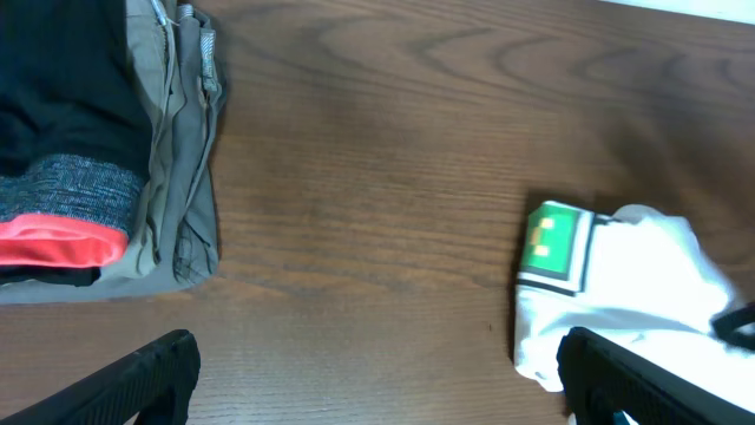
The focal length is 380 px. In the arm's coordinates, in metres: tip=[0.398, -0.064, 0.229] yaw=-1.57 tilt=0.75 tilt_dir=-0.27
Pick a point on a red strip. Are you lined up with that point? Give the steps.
Red strip: at (53, 241)
Spot straight below the gripper: (310, 325)
Gap right in the image ≈ -0.161 m
Gap up in the image ≈ 0.049 m
Image right, in the arm's axes = (cos(yaw), sin(yaw)) = (cos(-1.57), sin(-1.57)) = (0.001, -1.000)
Image up, in the arm's axes = (-sin(yaw), cos(yaw)) = (1.000, 0.001)
Move = gap right × image right + gap up × image up = -0.161 × (0.001, -1.000) + 0.049 × (1.000, 0.001) = (0.049, 0.161) m
Goal = tip + move = (0.398, -0.064) + (0.049, 0.161) = (0.447, 0.097) m
Distance to move = √(0.049² + 0.161²) = 0.168 m
Lined up (within 0.02 m)? 0.168 ≥ 0.02, so no
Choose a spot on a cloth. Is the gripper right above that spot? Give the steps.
Cloth: at (651, 299)
Spot straight below the gripper: (310, 325)
Gap right in the image ≈ 0.291 m
Gap up in the image ≈ 0.023 m
Image right, in the arm's axes = (cos(yaw), sin(yaw)) = (cos(-1.57), sin(-1.57)) = (0.001, -1.000)
Image up, in the arm's axes = (-sin(yaw), cos(yaw)) = (1.000, 0.001)
Move = gap right × image right + gap up × image up = 0.291 × (0.001, -1.000) + 0.023 × (1.000, 0.001) = (0.023, -0.291) m
Goal = tip + move = (0.398, -0.064) + (0.023, -0.291) = (0.421, -0.355) m
Distance to move = √(0.023² + (-0.291)²) = 0.292 m
Lined up (within 0.02 m)? 0.292 ≥ 0.02, so no
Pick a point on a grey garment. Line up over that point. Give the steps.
Grey garment: at (186, 249)
Spot straight below the gripper: (310, 325)
Gap right in the image ≈ -0.098 m
Gap up in the image ≈ 0.055 m
Image right, in the arm's axes = (cos(yaw), sin(yaw)) = (cos(-1.57), sin(-1.57)) = (0.001, -1.000)
Image up, in the arm's axes = (-sin(yaw), cos(yaw)) = (1.000, 0.001)
Move = gap right × image right + gap up × image up = -0.098 × (0.001, -1.000) + 0.055 × (1.000, 0.001) = (0.055, 0.098) m
Goal = tip + move = (0.398, -0.064) + (0.055, 0.098) = (0.453, 0.034) m
Distance to move = √(0.055² + 0.098²) = 0.112 m
Already lined up (within 0.02 m)? 0.112 ≥ 0.02, so no
